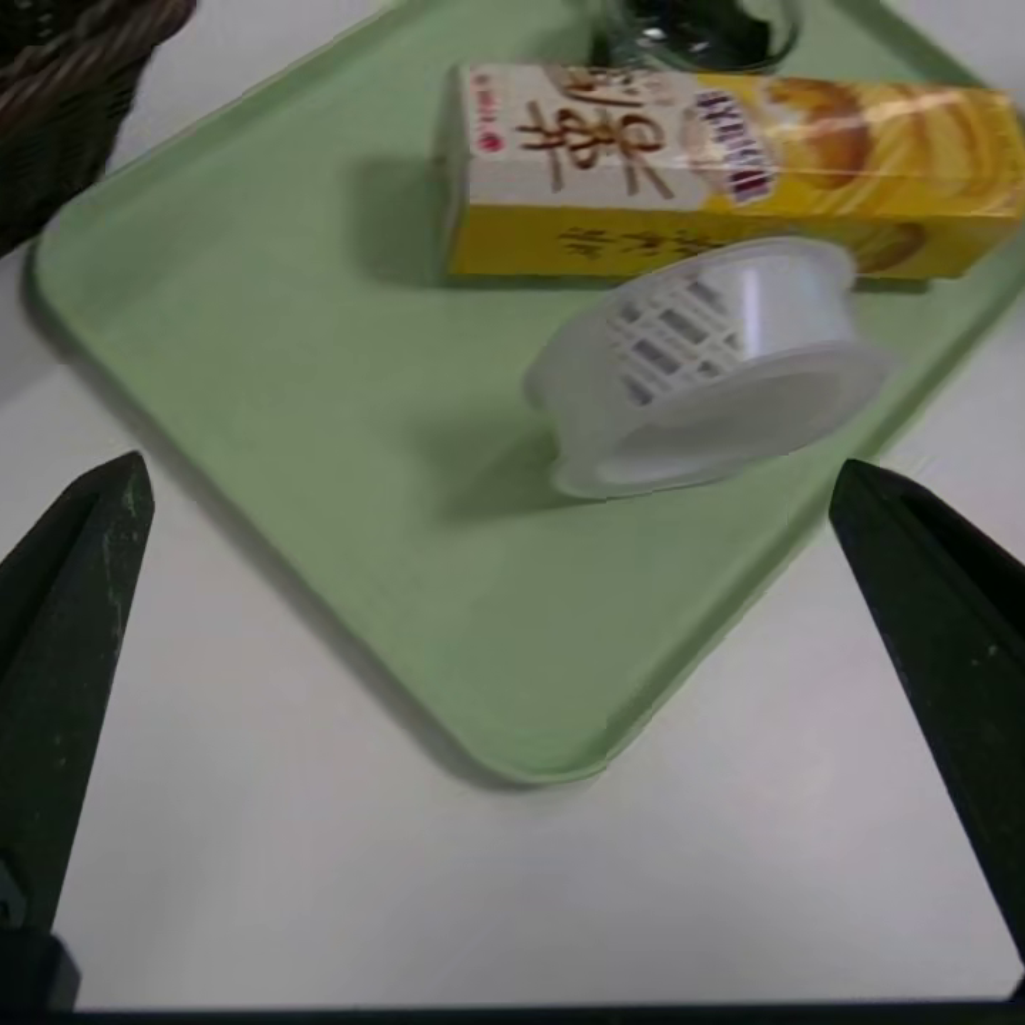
| closest to lens, the tape roll or the box | the tape roll |
| true width of the tape roll | 8.6cm |
